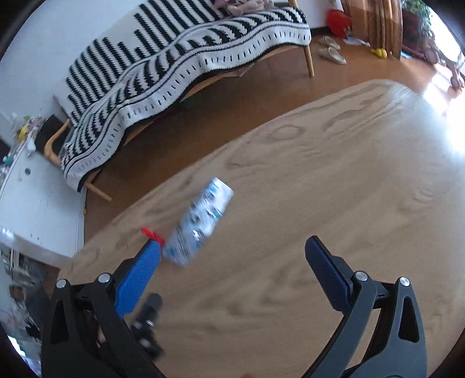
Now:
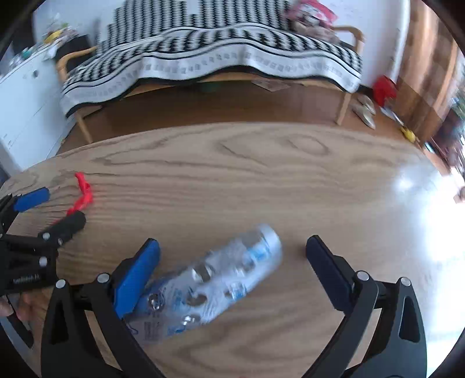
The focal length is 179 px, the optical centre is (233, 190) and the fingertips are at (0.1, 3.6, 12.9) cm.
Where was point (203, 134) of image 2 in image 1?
[214, 161]
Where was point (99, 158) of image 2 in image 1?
[149, 211]
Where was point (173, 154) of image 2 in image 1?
[203, 185]
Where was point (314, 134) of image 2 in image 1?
[287, 121]
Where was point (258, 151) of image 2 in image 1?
[255, 155]
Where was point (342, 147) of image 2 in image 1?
[312, 119]
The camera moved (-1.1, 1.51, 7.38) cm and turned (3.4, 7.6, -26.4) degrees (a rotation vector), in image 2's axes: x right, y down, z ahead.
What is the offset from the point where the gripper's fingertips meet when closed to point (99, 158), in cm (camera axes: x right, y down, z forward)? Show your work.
Match in image 1: (149, 211)
Lens distortion: too large to triangulate
Estimated depth ≈ 16.7 cm
Right of the camera ≈ -16.0 cm
Down from the camera ≈ -3.8 cm
From the fingertips = (right, down, depth) - fingertips = (-16.0, -3.8, 16.7) - (0.1, 3.6, 12.9) = (-16.1, -7.4, 3.8) cm
Between the fingers? no
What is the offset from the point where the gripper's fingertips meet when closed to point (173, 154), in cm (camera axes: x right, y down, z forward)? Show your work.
Match in image 1: (203, 185)
Lens distortion: too large to triangulate
Estimated depth ≈ 16.4 cm
Right of the camera ≈ -5.8 cm
Down from the camera ≈ -3.5 cm
From the fingertips = (right, down, depth) - fingertips = (-5.8, -3.5, 16.4) - (0.1, 3.6, 12.9) = (-5.9, -7.1, 3.5) cm
Between the fingers? no
